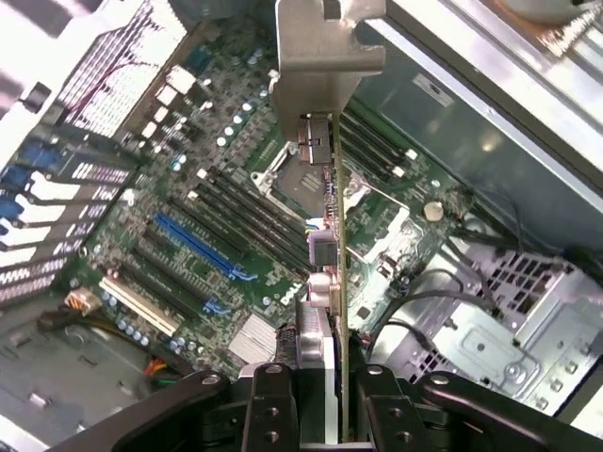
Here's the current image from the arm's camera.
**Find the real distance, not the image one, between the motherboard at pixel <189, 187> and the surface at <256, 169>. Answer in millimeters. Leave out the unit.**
68

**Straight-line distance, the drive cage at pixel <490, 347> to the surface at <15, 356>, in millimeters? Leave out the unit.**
364

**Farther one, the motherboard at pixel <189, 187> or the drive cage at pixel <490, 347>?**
motherboard

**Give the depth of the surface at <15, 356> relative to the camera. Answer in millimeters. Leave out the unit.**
270

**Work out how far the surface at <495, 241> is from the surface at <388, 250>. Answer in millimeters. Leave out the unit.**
115

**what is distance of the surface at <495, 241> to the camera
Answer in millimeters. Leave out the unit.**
381

